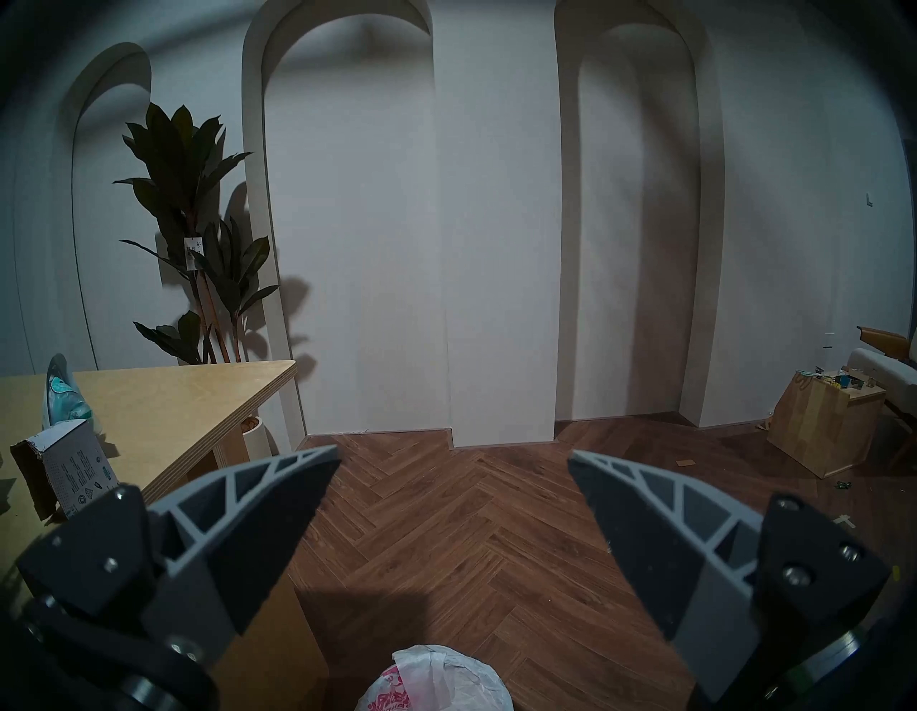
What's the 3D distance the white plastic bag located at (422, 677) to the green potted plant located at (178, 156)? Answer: 163.4 cm.
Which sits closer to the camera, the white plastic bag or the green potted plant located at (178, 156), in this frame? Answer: The white plastic bag.
